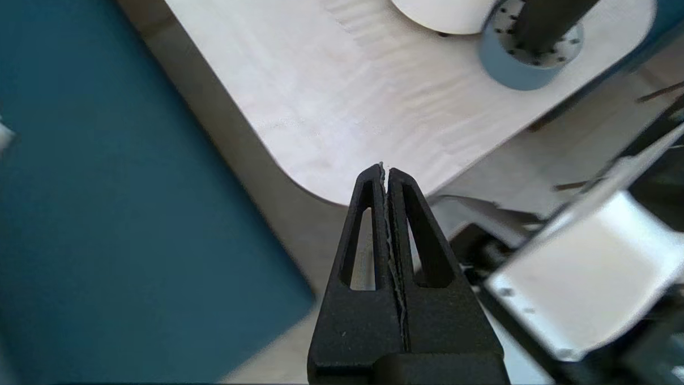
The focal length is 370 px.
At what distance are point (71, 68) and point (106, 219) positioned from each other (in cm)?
36.3

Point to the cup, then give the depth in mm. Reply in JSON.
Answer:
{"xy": [520, 73], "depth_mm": 473}

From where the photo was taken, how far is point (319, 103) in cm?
48.9

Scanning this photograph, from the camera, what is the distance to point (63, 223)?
0.710 m

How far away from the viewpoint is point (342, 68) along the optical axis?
50.6cm

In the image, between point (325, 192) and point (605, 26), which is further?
point (605, 26)

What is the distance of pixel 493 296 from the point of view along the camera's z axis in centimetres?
47.0

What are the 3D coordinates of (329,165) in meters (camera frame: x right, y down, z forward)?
(-0.016, -0.035, 0.463)

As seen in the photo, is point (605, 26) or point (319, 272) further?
point (319, 272)

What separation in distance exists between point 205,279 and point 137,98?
418 millimetres

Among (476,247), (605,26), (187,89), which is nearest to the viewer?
(605,26)

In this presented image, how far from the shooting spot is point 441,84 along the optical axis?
1.647 feet

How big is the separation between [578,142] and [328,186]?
119.4cm

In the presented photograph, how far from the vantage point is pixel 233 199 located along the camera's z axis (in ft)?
2.445

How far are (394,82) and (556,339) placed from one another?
369 millimetres

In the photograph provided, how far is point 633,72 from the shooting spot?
4.425 ft

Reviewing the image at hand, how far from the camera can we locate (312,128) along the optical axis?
0.478 m

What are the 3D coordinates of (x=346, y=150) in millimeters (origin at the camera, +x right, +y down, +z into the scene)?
(6, -53, 470)
